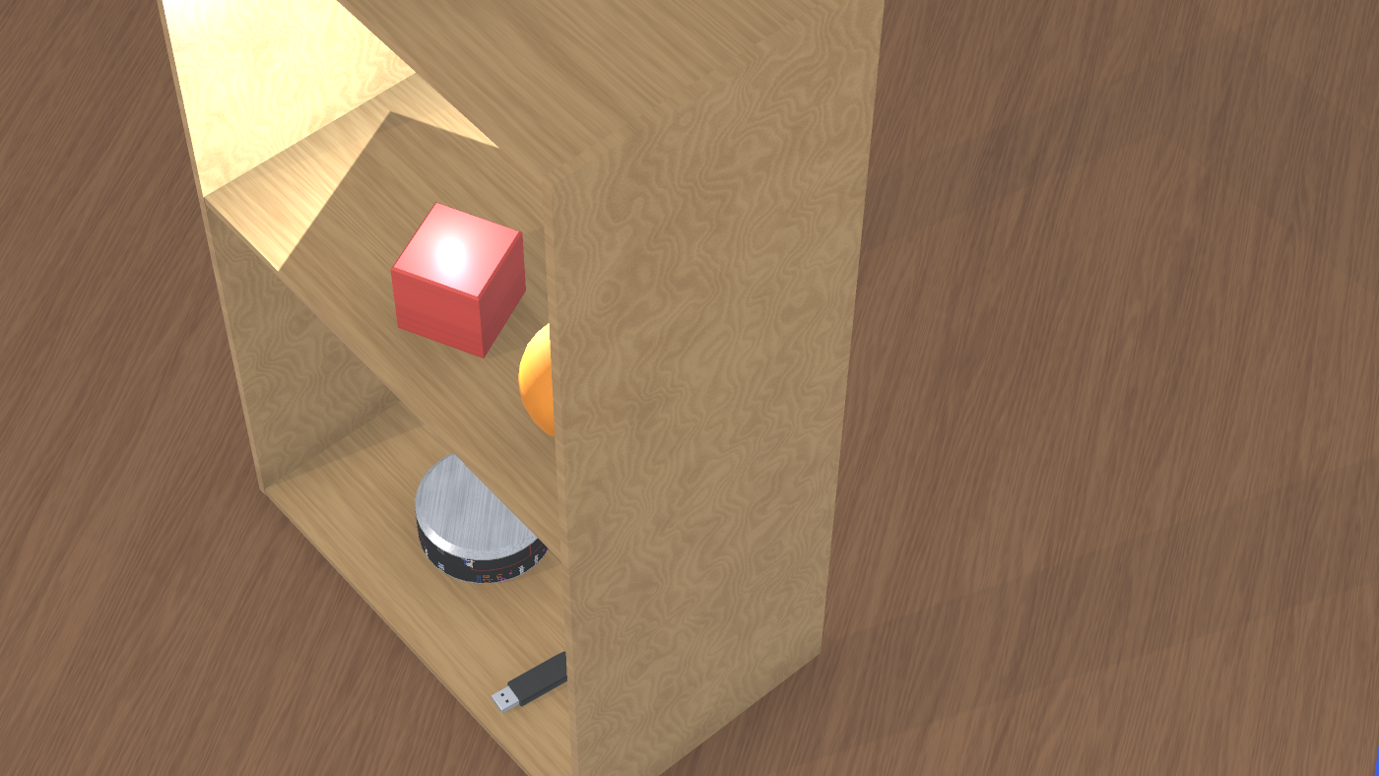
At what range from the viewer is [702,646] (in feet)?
4.74

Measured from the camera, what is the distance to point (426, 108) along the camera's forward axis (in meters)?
1.45

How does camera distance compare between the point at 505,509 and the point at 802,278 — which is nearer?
the point at 802,278

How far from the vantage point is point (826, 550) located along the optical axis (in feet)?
4.85

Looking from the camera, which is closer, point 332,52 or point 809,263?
point 809,263

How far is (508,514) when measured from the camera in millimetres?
1581

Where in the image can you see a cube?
[459,280]

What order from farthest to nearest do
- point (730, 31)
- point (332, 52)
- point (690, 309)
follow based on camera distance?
1. point (332, 52)
2. point (690, 309)
3. point (730, 31)

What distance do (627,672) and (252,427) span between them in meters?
0.32

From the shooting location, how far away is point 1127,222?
1783 mm

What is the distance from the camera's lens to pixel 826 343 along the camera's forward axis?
1.31m

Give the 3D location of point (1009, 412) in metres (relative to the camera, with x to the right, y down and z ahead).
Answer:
(0.207, 0.016, 1.683)

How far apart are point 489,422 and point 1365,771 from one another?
57.8 cm

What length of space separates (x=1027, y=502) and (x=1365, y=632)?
0.723 ft

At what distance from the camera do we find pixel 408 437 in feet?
5.44

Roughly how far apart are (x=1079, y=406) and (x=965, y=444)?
8.2 cm

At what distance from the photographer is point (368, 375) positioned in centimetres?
163.2

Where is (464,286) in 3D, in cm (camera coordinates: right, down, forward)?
(-11.4, -5.1, 131.2)
